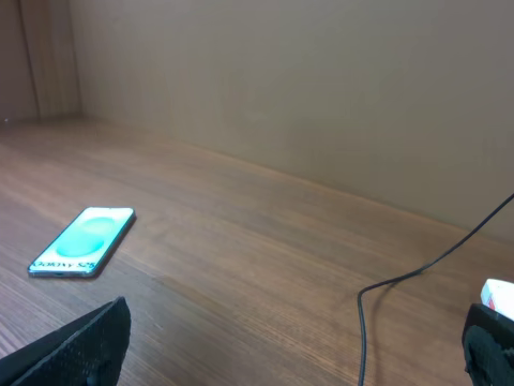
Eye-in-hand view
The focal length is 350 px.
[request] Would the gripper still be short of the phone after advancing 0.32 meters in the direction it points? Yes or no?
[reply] No.
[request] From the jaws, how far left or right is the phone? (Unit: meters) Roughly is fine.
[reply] 0.25 meters to the left.
